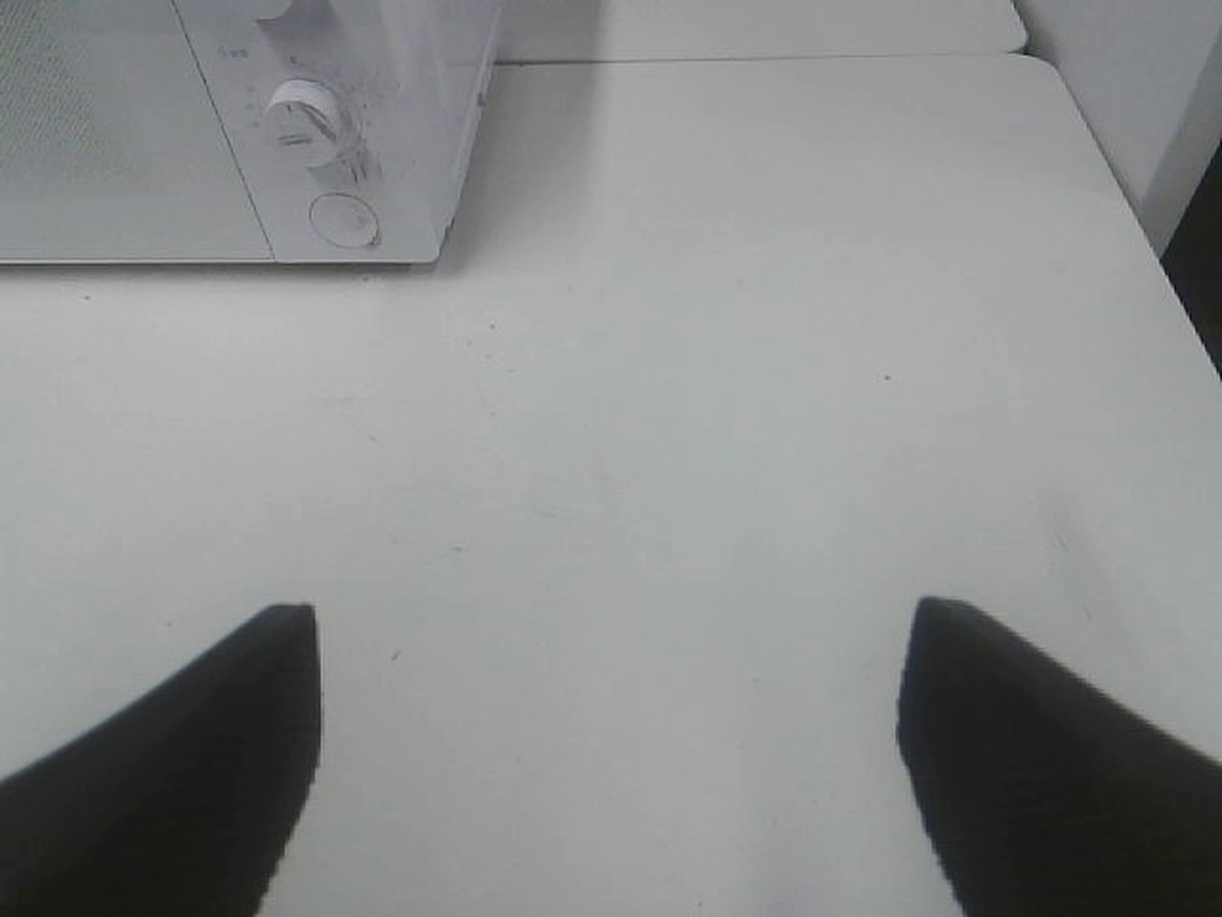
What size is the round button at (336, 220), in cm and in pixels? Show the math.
Actual span ≈ 3.5 cm
Endpoints: (312, 220), (377, 220)
Apparent span = 377 - 312 = 65 px
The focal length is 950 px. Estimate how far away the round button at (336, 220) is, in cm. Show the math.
Distance from the camera = focal length · actual span / apparent span = 950 · 3.5 / 65 = 51.2 cm
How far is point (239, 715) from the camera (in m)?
0.09
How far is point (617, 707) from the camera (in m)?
0.37
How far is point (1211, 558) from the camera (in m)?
0.41
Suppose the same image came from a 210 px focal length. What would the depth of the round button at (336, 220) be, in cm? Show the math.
Distance from the camera = focal length · actual span / apparent span = 210 · 3.5 / 65 = 11.3 cm
